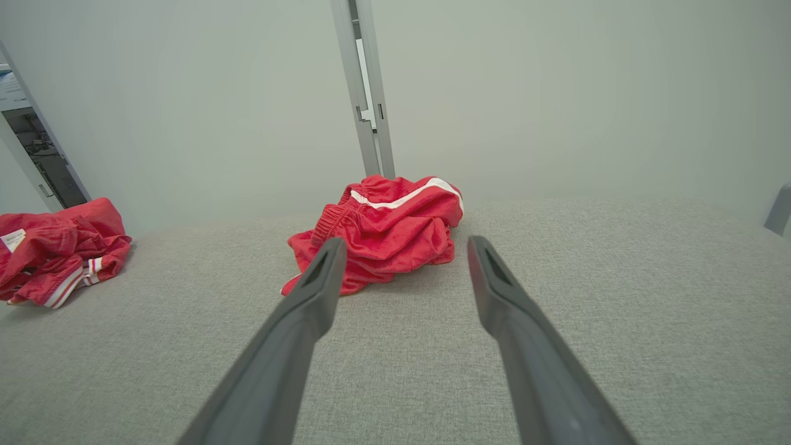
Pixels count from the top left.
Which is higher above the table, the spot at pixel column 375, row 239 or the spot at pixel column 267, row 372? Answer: the spot at pixel column 267, row 372
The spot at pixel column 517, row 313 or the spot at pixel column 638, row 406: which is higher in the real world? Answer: the spot at pixel column 517, row 313
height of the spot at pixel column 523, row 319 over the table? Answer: approximately 15.3 centimetres
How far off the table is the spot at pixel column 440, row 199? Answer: approximately 7.0 centimetres
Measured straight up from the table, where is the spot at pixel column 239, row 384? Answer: approximately 16.5 centimetres
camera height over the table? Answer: approximately 21.3 centimetres
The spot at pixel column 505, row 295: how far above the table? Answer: approximately 15.4 centimetres
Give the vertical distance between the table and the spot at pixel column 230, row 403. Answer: approximately 16.5 centimetres
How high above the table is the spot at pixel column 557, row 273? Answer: approximately 0.0 centimetres
